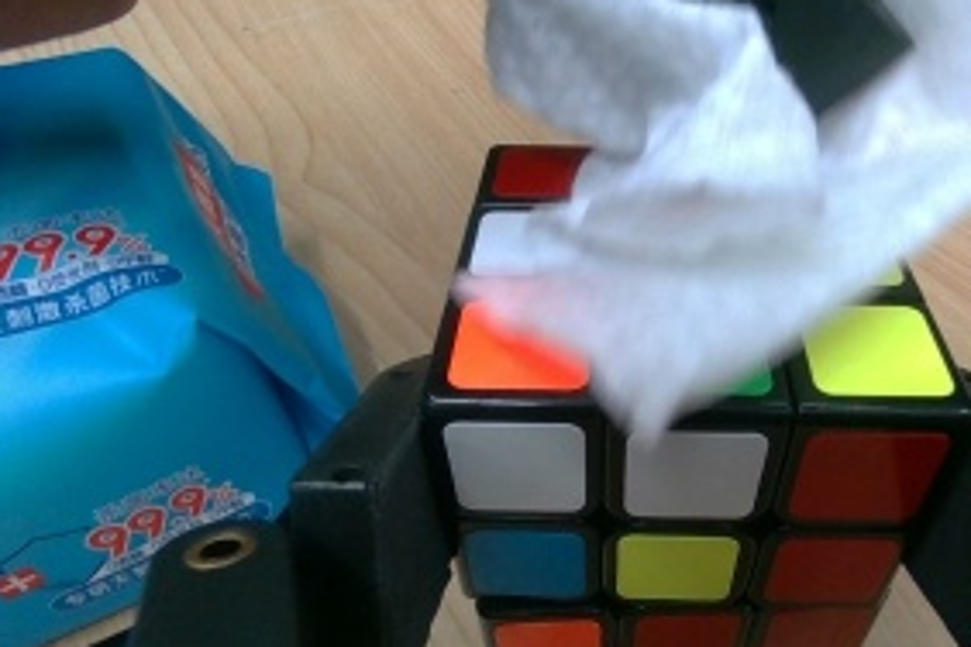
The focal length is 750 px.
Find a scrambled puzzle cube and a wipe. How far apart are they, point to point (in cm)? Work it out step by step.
Scrambled puzzle cube: pixel (697, 548), depth ≈ 7.9 cm
Wipe: pixel (752, 204), depth ≈ 7.4 cm
Gap in the image plane ≈ 3.5 cm
Depth gap = 7.9 − 7.4 = 0.5 cm
Straight-line distance = √(gap in the image plane² + depth gap²) = √(3.5² + 0.5²) = 3.5 cm
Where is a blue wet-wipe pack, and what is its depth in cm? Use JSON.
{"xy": [115, 383], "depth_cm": 12.0}
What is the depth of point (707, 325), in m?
0.080
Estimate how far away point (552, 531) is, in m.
0.077
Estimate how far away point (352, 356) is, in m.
0.205
